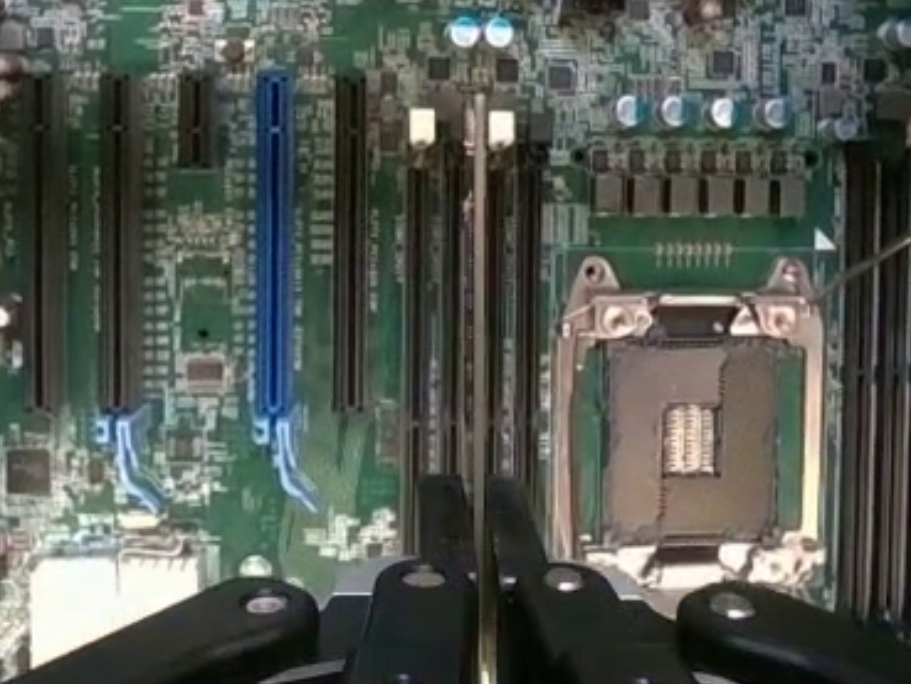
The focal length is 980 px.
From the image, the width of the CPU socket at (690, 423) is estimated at 7.7 centimetres.
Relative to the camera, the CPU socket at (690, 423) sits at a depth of 27.1 centimetres.
